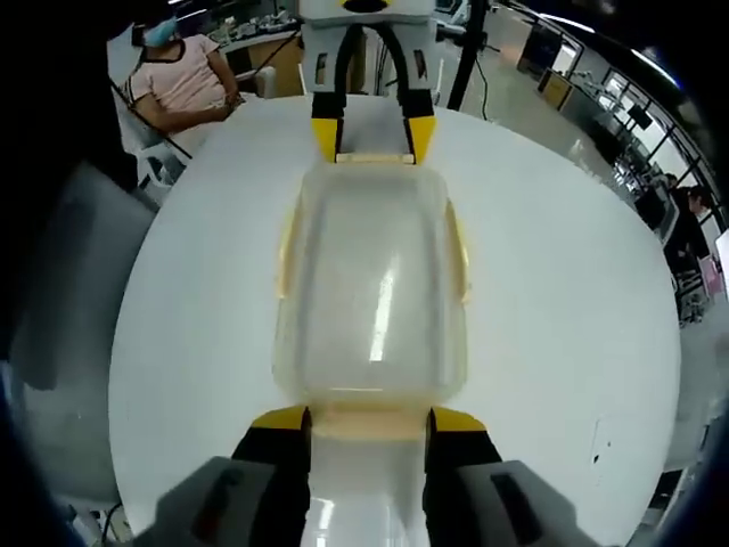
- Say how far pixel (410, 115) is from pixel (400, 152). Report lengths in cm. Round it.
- About 11 cm
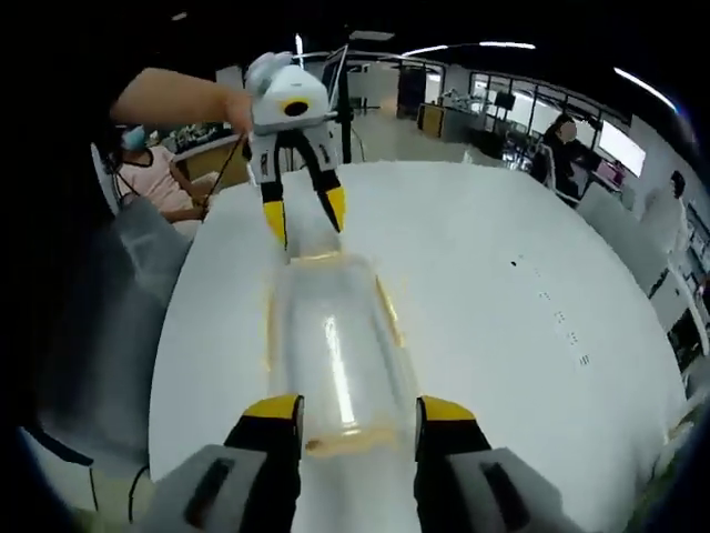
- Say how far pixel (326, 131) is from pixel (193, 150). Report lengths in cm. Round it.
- About 180 cm
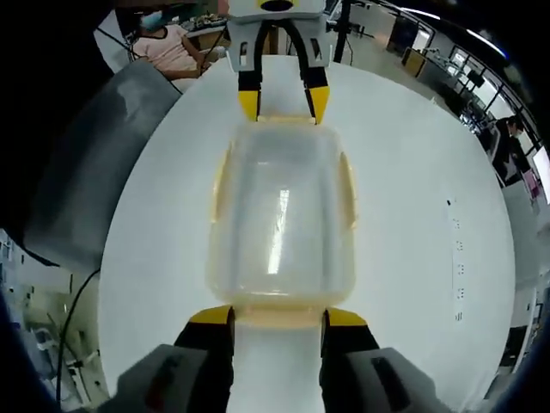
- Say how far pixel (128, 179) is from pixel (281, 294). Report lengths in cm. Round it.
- About 31 cm
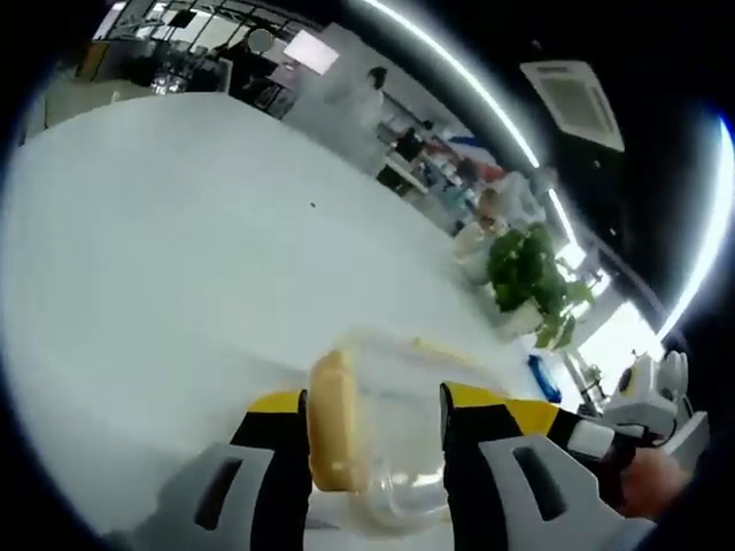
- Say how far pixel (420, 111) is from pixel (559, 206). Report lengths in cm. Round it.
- About 338 cm
